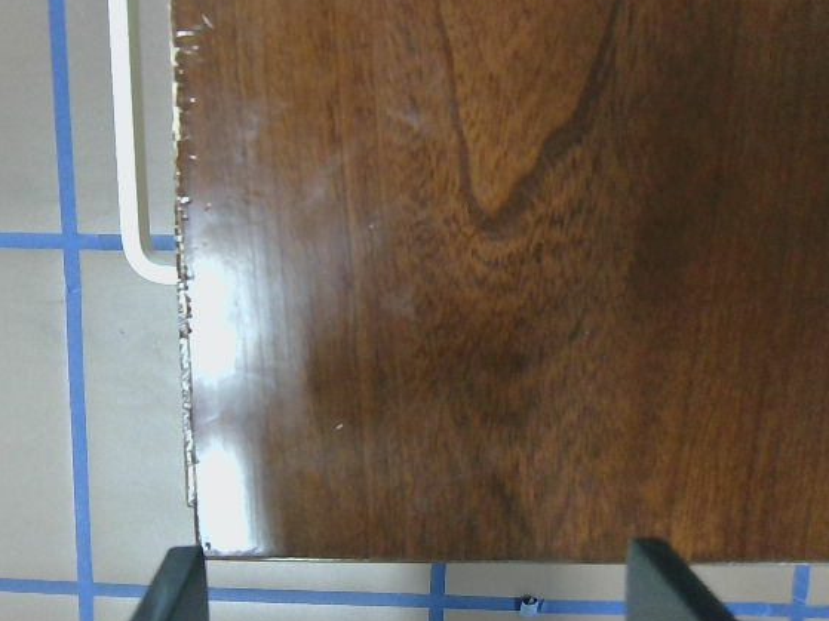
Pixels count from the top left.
1. Turning the camera which way, left or right, would succeed in moving the blue tape grid seen at [73, 242] toward the centre of the frame?
Left.
2. If the camera may only move in a straight line, which of the blue tape grid seen at [73, 242] or the white handle seen at [138, 252] is the longer trip to bump?
The blue tape grid.
